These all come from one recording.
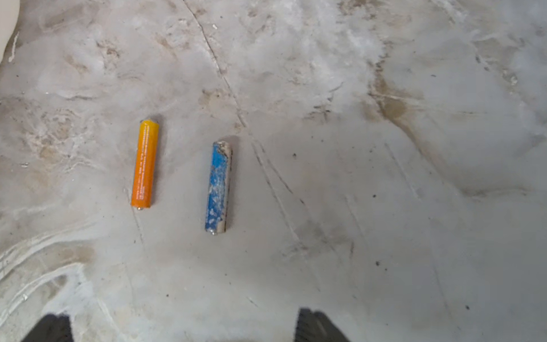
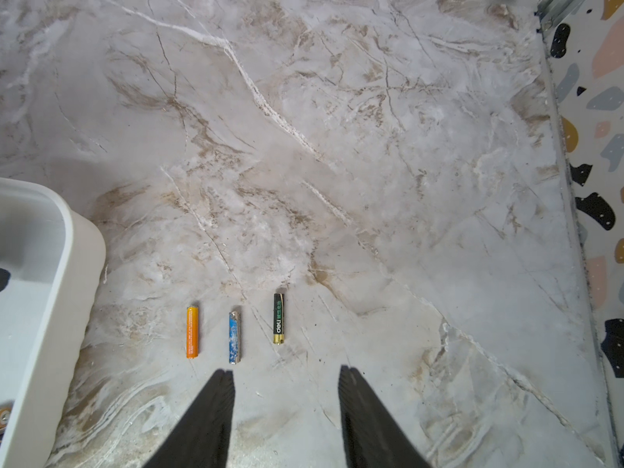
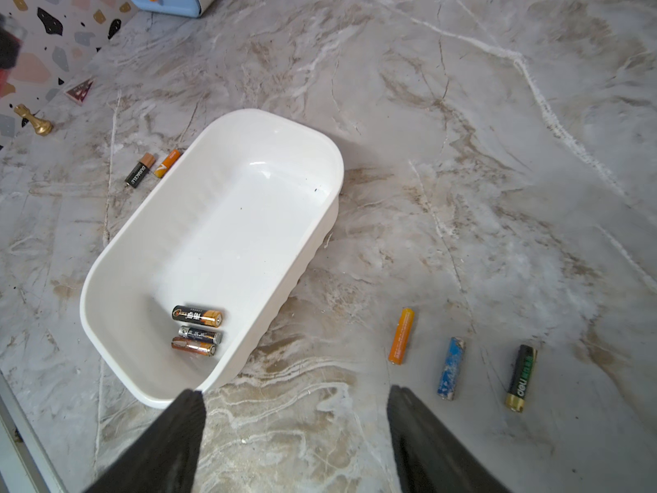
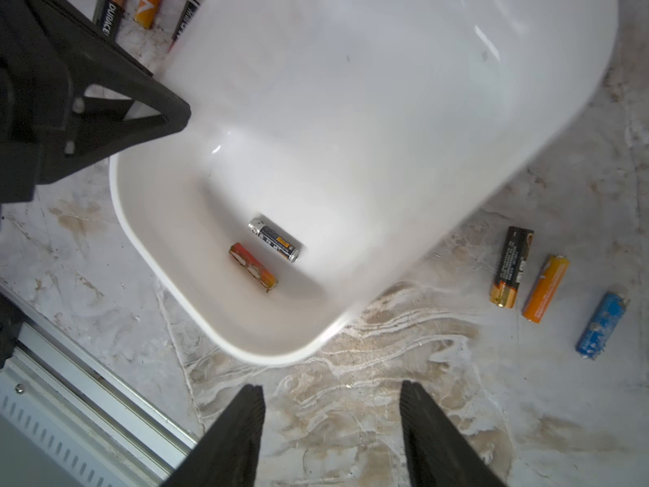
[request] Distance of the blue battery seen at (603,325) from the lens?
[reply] About 17 cm.
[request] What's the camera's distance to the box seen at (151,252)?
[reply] Estimated at 16 cm.
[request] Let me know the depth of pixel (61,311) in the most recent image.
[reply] 28 cm.
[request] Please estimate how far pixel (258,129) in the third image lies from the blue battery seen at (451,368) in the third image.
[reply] Somewhere around 27 cm.
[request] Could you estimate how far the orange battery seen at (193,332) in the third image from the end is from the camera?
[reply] The depth is 24 cm.
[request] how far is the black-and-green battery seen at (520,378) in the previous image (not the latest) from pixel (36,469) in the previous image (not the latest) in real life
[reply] 42 cm
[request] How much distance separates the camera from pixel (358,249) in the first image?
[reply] It's 21 cm away.
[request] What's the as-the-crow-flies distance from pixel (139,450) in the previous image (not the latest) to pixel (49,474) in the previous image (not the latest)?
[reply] I'd say 31 cm.
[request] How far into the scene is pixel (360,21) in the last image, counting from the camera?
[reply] It's 17 cm away.
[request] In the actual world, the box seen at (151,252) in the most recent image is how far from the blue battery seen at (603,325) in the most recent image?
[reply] Best guess: 28 cm.
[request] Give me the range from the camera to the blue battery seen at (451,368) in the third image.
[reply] That's 22 cm.
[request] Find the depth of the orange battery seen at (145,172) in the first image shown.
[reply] That's 19 cm.
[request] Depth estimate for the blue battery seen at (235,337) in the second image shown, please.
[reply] I'd estimate 24 cm.
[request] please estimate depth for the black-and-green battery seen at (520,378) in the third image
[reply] About 21 cm from the camera.
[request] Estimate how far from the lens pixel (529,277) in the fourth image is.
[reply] It's roughly 18 cm from the lens.
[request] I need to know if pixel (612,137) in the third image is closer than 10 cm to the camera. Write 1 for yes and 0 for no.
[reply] 0
